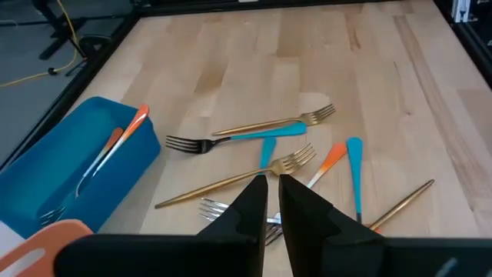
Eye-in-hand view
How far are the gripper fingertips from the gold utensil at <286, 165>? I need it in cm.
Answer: 22.4
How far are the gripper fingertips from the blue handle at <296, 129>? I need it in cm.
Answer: 26.6
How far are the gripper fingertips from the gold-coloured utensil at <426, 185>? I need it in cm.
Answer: 26.9
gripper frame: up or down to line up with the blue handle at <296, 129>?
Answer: down
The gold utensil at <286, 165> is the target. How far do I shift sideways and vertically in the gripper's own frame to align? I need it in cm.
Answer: right: 3.9; down: 8.7
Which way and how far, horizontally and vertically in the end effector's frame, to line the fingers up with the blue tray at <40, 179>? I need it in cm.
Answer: left: 29.6; down: 11.0
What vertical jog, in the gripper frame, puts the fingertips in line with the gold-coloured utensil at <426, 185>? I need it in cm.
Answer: down: 9.2
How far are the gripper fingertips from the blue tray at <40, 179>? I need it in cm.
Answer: 37.5
